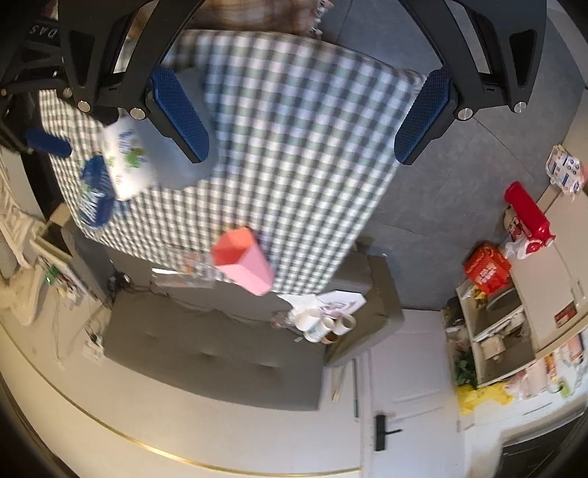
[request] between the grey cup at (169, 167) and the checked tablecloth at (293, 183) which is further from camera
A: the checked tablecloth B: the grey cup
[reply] A
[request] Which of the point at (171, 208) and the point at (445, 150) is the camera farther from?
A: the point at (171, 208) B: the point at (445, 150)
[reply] B
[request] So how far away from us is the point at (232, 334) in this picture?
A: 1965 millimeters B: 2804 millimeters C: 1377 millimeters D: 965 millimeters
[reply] D
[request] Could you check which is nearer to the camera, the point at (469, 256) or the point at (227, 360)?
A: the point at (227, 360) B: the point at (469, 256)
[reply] A
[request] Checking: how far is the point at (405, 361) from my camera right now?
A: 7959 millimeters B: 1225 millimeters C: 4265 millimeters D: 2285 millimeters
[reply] B
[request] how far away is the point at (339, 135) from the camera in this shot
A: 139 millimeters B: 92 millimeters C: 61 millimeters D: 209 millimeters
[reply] D
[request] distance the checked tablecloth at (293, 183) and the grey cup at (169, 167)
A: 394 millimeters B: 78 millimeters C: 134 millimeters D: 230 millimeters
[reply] C
